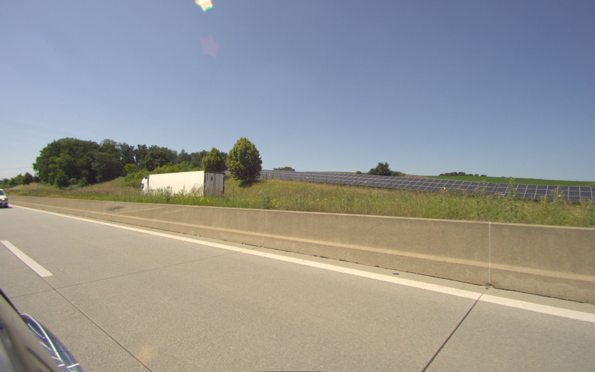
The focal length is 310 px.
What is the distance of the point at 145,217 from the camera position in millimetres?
12524

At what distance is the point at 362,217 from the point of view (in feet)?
20.3

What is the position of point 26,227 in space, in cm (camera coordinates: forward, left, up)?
(1269, 1092, -169)

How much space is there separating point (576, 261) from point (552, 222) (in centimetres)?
70

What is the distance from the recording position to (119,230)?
11.5 m

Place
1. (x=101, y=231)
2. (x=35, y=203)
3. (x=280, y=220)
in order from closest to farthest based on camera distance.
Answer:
(x=280, y=220), (x=101, y=231), (x=35, y=203)

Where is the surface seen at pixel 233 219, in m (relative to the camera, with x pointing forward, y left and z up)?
(8.82, 1.69, -0.97)

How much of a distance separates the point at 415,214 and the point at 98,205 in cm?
1656

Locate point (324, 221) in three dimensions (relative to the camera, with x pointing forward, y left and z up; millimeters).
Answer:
(6754, -697, -767)

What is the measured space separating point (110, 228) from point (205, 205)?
4414mm

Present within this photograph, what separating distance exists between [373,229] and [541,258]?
254 cm

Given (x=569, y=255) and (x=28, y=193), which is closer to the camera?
(x=569, y=255)

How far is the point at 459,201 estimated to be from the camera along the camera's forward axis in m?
6.46

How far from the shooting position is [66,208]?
67.2ft

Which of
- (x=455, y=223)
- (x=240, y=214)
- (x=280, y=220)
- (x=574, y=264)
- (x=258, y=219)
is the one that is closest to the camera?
(x=574, y=264)

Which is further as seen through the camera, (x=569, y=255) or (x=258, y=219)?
(x=258, y=219)

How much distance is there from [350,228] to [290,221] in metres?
1.61

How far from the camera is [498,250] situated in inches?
182

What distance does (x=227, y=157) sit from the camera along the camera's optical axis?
5297 centimetres

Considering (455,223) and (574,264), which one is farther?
(455,223)

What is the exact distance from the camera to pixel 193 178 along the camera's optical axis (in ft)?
113

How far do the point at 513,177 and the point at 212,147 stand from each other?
61100 millimetres

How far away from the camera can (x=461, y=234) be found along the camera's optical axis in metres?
4.99
